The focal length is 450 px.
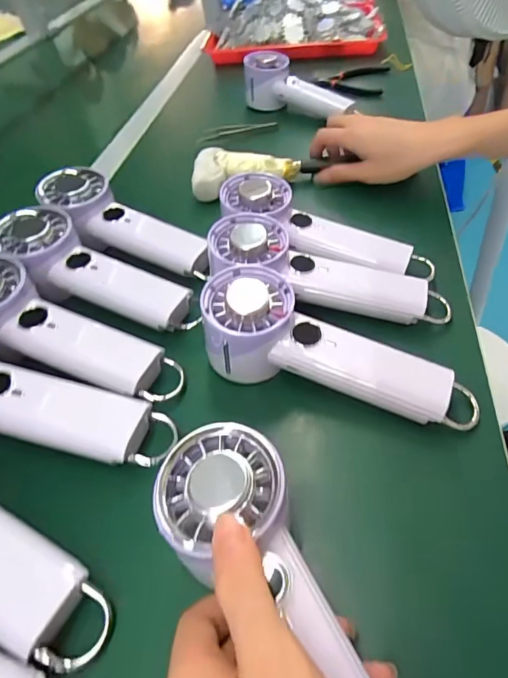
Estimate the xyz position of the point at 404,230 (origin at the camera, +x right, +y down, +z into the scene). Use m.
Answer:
(0.163, -0.118, 0.458)

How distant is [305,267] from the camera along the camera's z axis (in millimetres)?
349

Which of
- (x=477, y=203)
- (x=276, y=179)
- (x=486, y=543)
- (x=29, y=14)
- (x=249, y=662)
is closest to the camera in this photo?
(x=249, y=662)

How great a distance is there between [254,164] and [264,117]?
0.223 m

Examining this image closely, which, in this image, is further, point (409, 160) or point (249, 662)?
point (409, 160)

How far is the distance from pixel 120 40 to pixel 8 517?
7.772ft

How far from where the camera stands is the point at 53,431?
0.996 feet

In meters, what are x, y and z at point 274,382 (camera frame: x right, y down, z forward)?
(0.017, 0.030, 0.336)

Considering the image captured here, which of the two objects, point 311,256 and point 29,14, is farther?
point 29,14

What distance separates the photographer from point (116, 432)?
0.303 m

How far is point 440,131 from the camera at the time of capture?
15.70 inches

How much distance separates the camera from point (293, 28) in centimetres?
74.7

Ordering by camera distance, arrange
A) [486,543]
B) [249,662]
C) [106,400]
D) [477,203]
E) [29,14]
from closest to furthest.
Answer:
1. [249,662]
2. [486,543]
3. [106,400]
4. [477,203]
5. [29,14]

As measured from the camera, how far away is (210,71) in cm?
77.5

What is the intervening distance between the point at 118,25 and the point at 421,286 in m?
2.224

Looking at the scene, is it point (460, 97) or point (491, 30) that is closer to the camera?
point (491, 30)

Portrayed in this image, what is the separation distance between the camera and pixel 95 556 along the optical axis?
0.288 metres

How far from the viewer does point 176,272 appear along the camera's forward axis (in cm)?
40.5

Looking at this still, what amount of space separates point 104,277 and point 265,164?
0.218 m

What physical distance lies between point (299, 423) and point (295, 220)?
17.4 cm

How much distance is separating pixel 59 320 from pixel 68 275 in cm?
4.9

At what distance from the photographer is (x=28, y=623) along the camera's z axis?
0.803ft

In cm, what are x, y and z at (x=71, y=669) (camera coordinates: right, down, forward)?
(-8.4, 15.4, 24.1)
